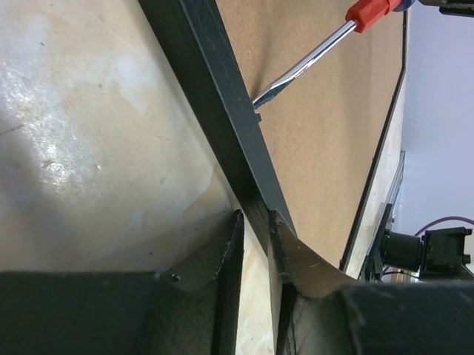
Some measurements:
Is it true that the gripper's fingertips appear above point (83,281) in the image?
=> Yes.
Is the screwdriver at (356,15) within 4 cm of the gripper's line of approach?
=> no
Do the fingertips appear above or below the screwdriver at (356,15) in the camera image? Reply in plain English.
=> The fingertips appear below the screwdriver at (356,15) in the camera image.
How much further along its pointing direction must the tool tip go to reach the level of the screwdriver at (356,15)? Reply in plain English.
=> The axial distance from the jaws to the screwdriver at (356,15) is 57 mm.
